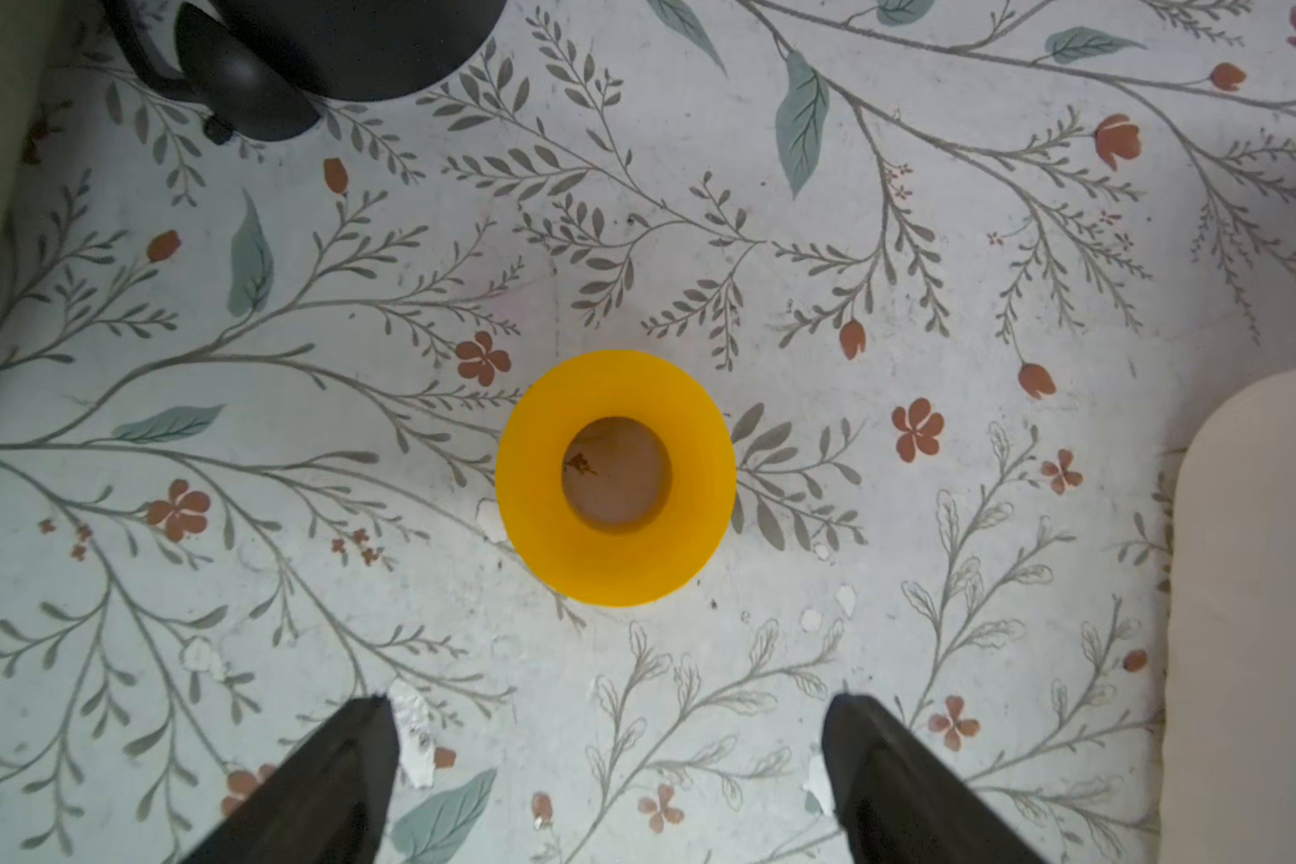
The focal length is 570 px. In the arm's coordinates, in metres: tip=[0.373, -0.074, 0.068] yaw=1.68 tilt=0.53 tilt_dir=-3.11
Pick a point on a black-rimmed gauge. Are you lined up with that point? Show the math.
Black-rimmed gauge: pixel (343, 8)
Going straight down, the gripper lands at: (615, 612)
Gap right in the picture: about -0.062 m
Gap up in the picture: about 0.137 m
Picture right, in the arm's axes = (cos(yaw), sin(yaw)) = (cos(1.68), sin(1.68)) = (-0.109, 0.994)
Picture up, in the arm's axes = (-sin(yaw), cos(yaw)) = (-0.994, -0.109)
Move = gap right * picture right + gap up * picture up = -0.062 * (-0.109, 0.994) + 0.137 * (-0.994, -0.109) = (-0.129, -0.077) m
Goal = tip + move = (0.373, -0.074) + (-0.129, -0.077) = (0.244, -0.151) m
Length of the move = sqrt((-0.129)^2 + (-0.077)^2) = 0.150 m
Lined up (within 0.02 m)? 0.150 >= 0.02, so no
